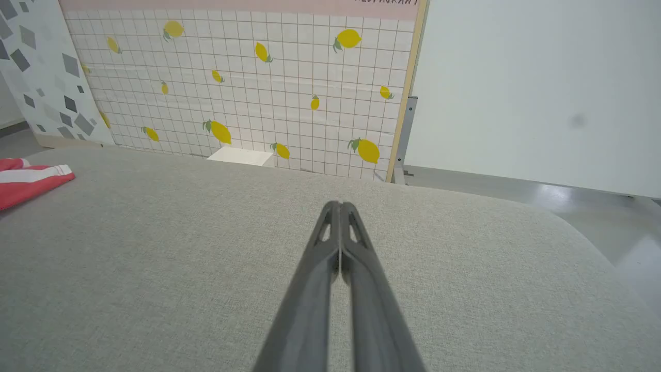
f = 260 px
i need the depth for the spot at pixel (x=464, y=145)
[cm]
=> 103.6 centimetres
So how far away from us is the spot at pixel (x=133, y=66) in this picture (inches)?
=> 36.7 inches
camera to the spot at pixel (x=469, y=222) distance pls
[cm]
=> 36.9 centimetres
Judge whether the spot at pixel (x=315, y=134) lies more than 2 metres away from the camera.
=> no
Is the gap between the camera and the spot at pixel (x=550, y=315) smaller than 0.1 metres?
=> no
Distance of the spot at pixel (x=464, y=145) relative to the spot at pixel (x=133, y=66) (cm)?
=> 131.9 centimetres
